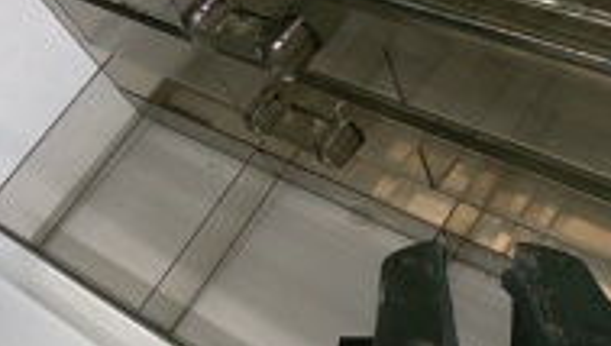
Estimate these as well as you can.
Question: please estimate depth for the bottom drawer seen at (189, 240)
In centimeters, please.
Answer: 23.1

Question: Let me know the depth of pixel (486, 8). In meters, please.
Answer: 0.119

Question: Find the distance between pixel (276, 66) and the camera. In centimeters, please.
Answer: 15.8

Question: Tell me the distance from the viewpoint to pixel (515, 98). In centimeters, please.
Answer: 12.8

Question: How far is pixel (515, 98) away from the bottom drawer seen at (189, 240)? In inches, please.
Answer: 5.2

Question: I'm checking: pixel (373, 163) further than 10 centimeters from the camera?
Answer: Yes

